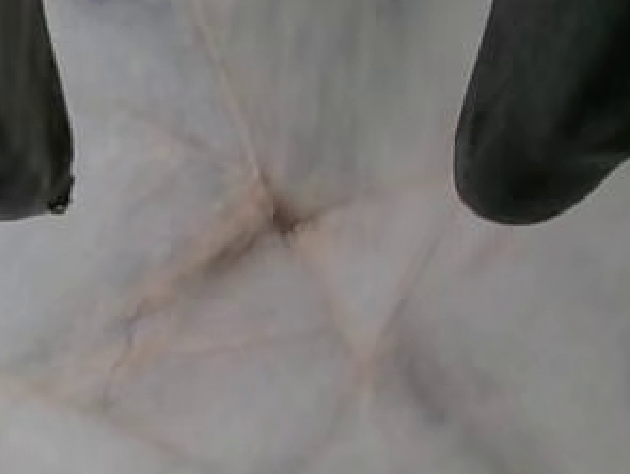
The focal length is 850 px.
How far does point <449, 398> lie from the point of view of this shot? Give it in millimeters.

It's about 751 millimeters away.

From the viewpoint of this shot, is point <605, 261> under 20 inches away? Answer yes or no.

no

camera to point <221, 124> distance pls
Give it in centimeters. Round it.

Roughly 67 centimeters from the viewpoint.

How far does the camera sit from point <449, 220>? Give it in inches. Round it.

Close to 29 inches.

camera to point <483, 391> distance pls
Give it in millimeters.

Maybe 758 millimeters.

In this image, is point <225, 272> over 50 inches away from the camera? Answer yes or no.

no

